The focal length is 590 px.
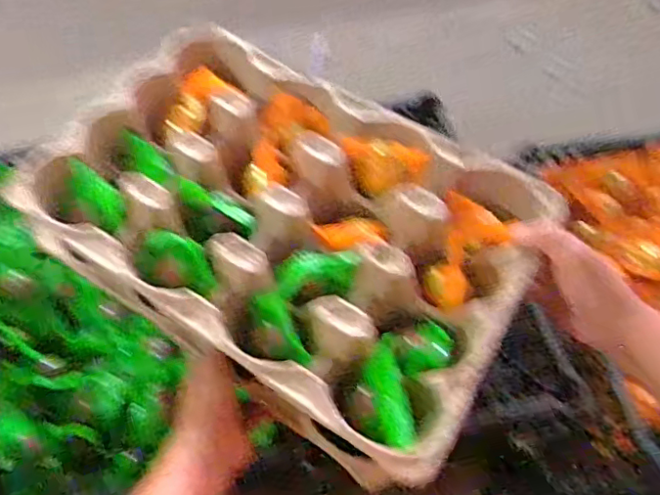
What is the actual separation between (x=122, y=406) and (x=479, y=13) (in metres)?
1.16

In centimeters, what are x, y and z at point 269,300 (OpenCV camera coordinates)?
(-4.9, 4.2, 46.1)

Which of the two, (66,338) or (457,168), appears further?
(66,338)

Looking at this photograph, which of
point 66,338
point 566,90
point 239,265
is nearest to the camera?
point 239,265

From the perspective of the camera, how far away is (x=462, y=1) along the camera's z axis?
1381 millimetres

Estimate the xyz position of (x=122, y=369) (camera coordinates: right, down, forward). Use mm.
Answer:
(-233, 136, 638)

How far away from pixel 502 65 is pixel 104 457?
118.7 centimetres

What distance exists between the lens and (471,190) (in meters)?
0.53

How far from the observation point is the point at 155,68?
55.7cm

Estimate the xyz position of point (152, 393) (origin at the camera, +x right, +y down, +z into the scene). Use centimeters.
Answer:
(-19.4, 15.9, 62.2)

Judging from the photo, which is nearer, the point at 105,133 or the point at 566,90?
the point at 105,133

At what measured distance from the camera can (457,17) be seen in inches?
55.56

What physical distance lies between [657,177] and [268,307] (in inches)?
24.42

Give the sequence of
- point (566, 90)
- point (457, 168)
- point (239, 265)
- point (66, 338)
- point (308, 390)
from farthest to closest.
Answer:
point (566, 90) → point (66, 338) → point (457, 168) → point (239, 265) → point (308, 390)

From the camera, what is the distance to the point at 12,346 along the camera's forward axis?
2.010 feet

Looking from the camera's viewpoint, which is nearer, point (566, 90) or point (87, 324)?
point (87, 324)

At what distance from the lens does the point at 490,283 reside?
504mm

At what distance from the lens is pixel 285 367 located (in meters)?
0.42

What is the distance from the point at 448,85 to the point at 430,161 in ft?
3.54

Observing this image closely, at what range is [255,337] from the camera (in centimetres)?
46.5

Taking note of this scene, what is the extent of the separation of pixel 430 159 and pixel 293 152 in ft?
0.40

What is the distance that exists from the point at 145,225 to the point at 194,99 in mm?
145

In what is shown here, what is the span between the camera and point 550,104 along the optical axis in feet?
4.24
